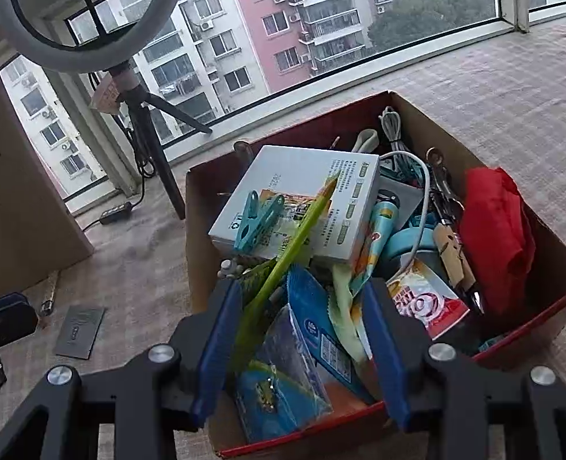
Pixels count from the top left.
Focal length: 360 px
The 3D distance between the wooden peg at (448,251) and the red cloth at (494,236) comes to 45 millimetres.
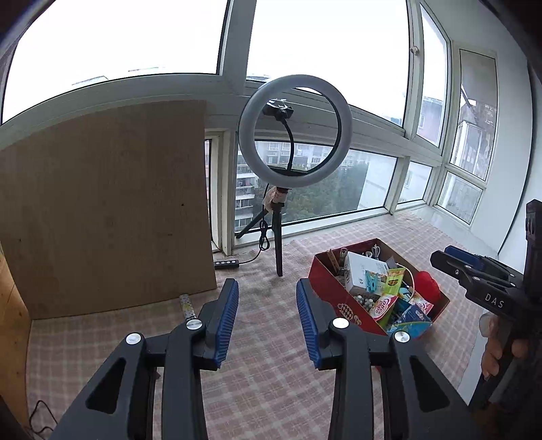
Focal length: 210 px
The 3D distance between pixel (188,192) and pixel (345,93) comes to 613 millimetres.
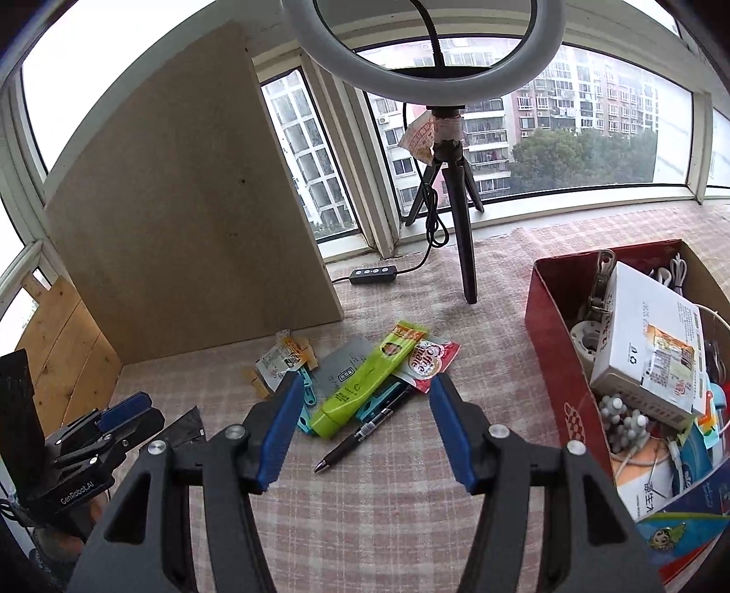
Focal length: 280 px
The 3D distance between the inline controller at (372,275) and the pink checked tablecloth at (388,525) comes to 305 millimetres.
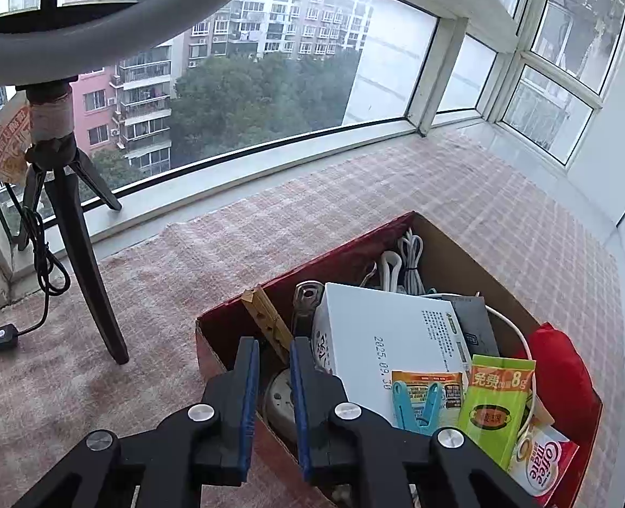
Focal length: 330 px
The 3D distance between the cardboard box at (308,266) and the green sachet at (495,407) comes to 162 millimetres.
